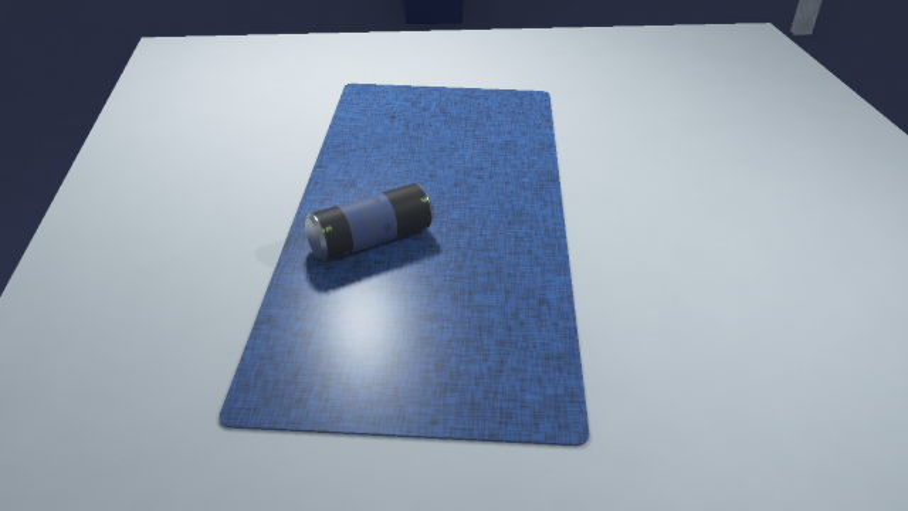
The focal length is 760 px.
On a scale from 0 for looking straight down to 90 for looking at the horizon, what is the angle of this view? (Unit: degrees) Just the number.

53

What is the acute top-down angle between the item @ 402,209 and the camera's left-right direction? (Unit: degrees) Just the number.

31

